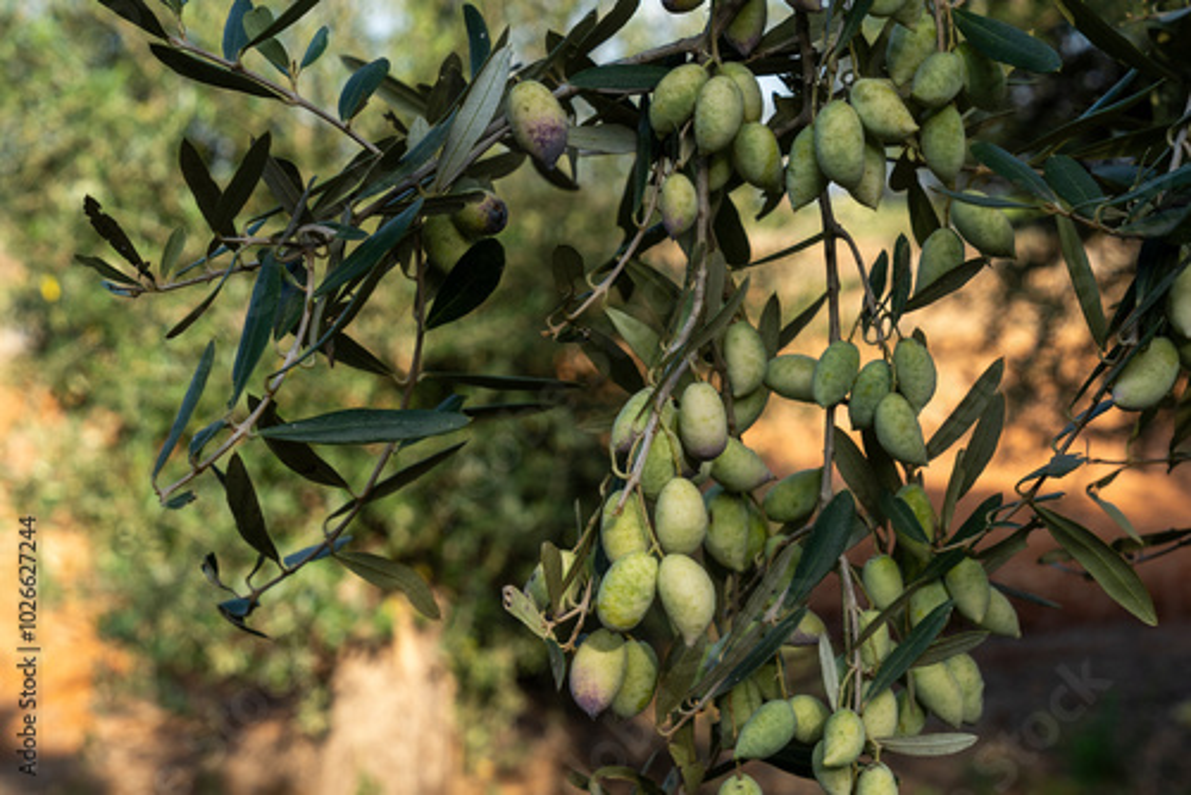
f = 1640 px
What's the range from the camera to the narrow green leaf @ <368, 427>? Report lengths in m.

Looks like 0.490 meters.

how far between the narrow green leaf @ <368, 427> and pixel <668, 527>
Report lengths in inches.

My estimate is 4.0 inches.

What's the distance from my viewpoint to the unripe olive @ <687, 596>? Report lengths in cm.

It's 44.7 centimeters away.

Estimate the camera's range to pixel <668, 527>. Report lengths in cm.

Its depth is about 44.9 centimeters.

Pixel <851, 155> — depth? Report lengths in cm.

Estimated at 47.5 centimeters.

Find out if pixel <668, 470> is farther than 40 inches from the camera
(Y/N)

N

